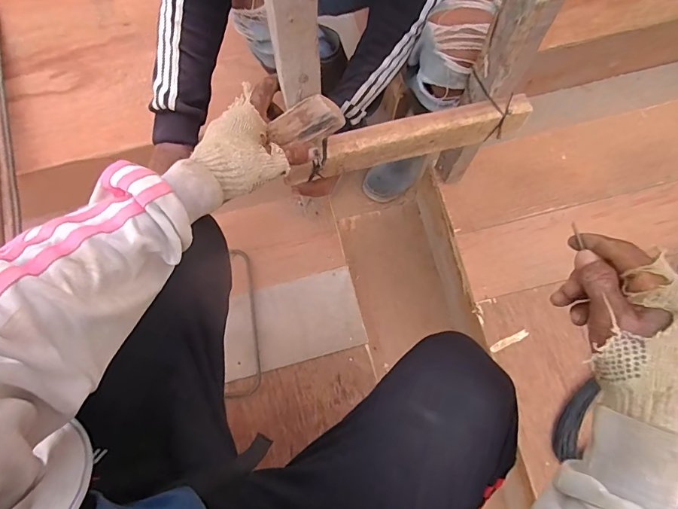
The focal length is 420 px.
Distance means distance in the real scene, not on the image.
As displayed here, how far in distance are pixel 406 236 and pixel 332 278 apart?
29.6 centimetres

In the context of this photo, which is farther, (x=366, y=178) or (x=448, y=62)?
(x=366, y=178)

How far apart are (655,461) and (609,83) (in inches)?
40.52

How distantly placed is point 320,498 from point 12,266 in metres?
0.337

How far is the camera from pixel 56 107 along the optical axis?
878 mm

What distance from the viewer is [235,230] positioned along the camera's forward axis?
751 mm

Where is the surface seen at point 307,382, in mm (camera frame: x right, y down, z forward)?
(-56, 224, 733)

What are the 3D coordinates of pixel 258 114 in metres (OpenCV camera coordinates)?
(-0.085, -0.147, 0.439)

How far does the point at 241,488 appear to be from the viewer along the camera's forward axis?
0.427m

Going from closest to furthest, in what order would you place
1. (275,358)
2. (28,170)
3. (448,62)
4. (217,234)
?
(217,234), (448,62), (275,358), (28,170)

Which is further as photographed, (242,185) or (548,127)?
(548,127)

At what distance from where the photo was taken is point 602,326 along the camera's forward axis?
0.324 metres

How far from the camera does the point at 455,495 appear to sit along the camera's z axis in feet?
1.334

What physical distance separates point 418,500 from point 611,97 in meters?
1.021

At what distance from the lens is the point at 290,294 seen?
0.763m

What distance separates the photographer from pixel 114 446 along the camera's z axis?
39.3 centimetres

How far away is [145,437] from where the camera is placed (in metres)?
0.412

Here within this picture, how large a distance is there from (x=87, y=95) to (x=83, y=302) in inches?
30.61

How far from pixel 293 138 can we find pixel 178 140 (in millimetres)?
218

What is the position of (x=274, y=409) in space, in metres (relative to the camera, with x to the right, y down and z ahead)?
(-0.112, 0.266, 0.722)

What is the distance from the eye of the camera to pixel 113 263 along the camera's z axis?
332 mm

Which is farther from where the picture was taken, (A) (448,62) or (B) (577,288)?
(A) (448,62)

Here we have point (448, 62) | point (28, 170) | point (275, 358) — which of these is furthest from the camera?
point (28, 170)
